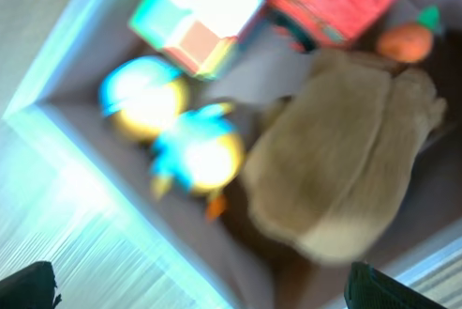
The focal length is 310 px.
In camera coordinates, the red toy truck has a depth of 12.7 centimetres.
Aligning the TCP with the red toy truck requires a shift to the right.
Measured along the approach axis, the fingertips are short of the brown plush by 4.8 centimetres.
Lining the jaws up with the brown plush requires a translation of 5.5 centimetres right and 1.2 centimetres up.
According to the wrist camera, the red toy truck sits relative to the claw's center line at 7.3 centimetres up.
